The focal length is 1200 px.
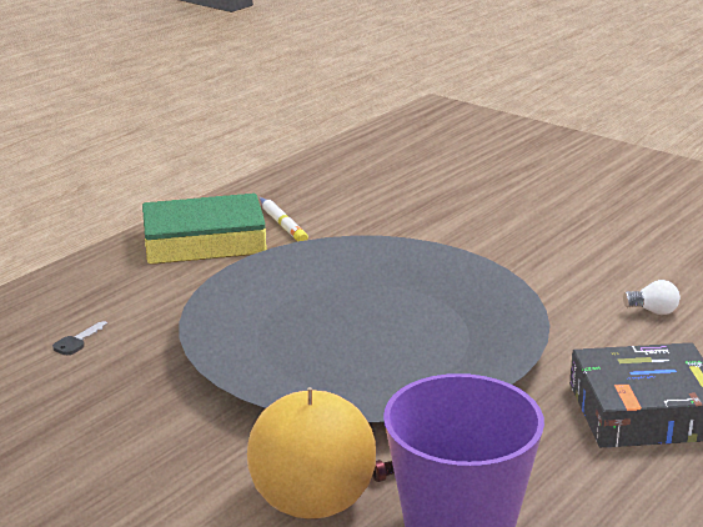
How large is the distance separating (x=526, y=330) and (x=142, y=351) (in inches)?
10.51

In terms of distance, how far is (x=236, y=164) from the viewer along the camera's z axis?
2.762 metres

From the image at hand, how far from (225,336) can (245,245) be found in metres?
0.144

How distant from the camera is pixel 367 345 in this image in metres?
0.837

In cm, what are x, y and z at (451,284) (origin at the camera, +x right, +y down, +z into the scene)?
(7.5, 1.5, 90.4)

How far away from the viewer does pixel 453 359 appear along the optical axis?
820 millimetres

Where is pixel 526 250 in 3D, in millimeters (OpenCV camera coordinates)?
(141, -11, 974)

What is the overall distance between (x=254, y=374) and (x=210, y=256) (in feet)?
0.631

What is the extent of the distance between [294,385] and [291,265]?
15.8 centimetres

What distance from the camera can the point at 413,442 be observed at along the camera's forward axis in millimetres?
667

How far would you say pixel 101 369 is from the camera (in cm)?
82.1

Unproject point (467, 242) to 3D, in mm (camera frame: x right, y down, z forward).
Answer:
(95, -17, 987)

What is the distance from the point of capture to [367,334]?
85.1 cm

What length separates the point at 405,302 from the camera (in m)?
0.891

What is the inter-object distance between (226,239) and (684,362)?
14.74 inches

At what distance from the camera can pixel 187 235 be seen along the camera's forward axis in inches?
37.42

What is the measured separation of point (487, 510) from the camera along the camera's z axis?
61.7 cm
